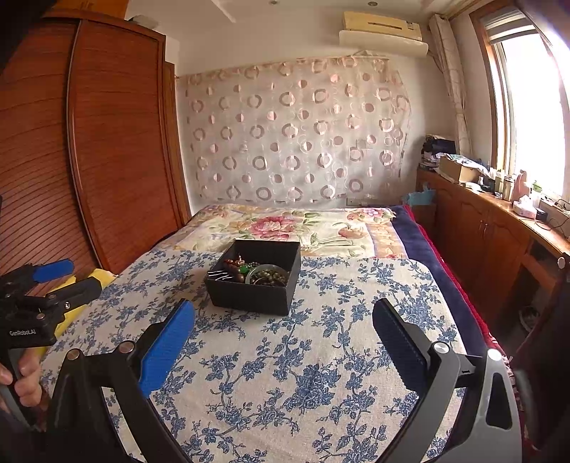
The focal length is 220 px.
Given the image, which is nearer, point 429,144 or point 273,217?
point 273,217

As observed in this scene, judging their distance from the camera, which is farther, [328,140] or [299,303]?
[328,140]

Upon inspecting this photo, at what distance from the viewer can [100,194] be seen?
74.0 centimetres

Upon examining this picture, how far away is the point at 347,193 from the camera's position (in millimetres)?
2114

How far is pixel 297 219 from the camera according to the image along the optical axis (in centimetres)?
136.4

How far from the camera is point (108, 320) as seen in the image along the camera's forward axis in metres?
0.292

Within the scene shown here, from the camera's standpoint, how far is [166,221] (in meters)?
1.291

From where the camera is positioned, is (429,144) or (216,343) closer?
(216,343)

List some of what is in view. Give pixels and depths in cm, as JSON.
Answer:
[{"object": "black open box", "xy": [253, 289], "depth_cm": 29.8}]

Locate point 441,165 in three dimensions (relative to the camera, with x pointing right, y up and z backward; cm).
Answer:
(134.2, 63.3, -143.6)

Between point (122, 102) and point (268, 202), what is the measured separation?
1.721m

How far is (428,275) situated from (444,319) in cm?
11.7

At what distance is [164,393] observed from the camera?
0.626 ft

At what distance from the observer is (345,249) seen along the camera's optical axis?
3.303ft

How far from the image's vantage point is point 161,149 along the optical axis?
3.818ft

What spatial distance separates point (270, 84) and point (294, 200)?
122.2 centimetres

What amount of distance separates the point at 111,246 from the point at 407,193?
8.106 feet

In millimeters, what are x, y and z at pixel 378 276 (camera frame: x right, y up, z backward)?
(172, -67, -371)
